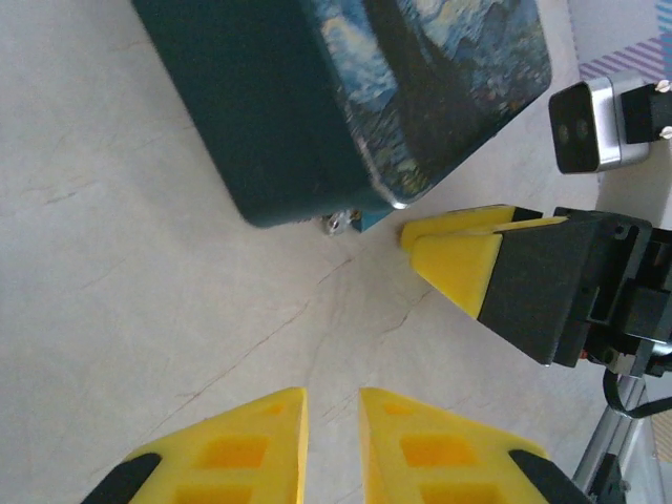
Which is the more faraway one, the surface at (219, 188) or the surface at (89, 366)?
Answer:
The surface at (219, 188)
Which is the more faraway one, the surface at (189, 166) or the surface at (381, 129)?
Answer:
The surface at (189, 166)
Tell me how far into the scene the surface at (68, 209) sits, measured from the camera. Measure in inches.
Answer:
About 5.0 in
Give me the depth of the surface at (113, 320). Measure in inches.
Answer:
About 5.2 in
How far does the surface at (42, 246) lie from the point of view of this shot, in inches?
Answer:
About 4.8 in
